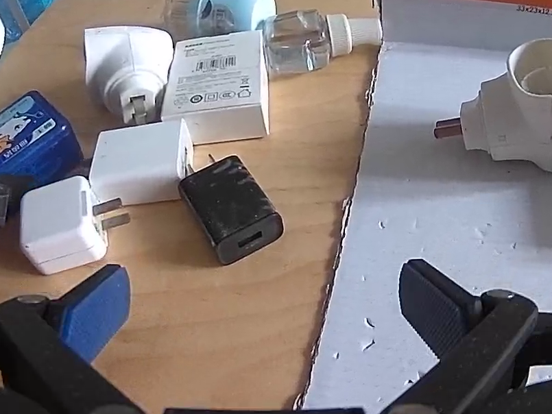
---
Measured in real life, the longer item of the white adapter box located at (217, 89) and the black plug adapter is the white adapter box.
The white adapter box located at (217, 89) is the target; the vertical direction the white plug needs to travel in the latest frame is up.
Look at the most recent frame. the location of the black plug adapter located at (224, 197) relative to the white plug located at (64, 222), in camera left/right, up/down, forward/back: 75 mm to the right, 12 mm up and 5 mm forward
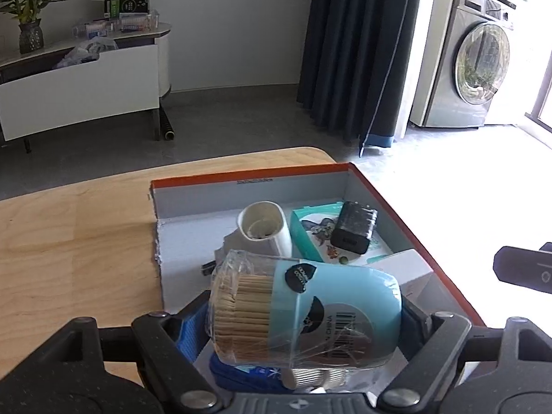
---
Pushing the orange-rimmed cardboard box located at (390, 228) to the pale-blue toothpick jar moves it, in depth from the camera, closer
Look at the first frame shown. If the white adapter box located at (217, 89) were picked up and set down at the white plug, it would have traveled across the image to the left.
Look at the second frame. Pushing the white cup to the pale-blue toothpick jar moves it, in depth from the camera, closer
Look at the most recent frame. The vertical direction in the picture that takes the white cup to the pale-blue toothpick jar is down.
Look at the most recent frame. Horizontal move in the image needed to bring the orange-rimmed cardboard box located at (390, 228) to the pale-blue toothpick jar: left.
